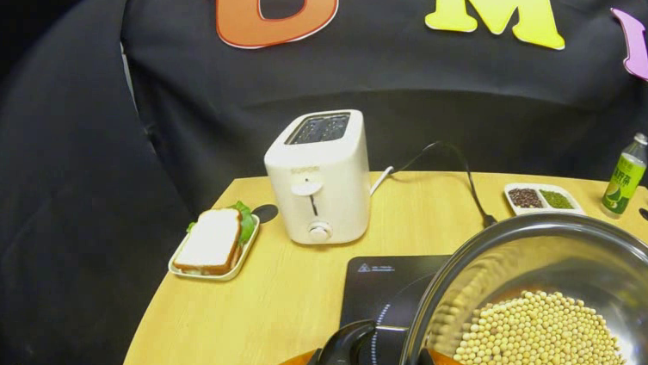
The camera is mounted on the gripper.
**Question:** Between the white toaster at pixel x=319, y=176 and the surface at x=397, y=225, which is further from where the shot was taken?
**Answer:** the surface at x=397, y=225

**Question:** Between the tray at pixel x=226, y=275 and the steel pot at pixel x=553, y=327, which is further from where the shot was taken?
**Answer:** the tray

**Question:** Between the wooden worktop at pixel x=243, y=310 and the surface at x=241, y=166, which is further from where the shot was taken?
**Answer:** the surface at x=241, y=166

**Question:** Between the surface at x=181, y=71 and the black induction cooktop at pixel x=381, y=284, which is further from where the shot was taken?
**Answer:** the surface at x=181, y=71

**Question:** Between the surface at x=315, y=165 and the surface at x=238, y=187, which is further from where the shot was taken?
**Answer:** the surface at x=238, y=187

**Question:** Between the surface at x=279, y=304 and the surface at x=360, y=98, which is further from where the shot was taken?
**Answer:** the surface at x=360, y=98

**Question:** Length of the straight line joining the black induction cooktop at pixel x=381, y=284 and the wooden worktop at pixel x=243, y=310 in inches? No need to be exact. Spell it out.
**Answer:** seven inches

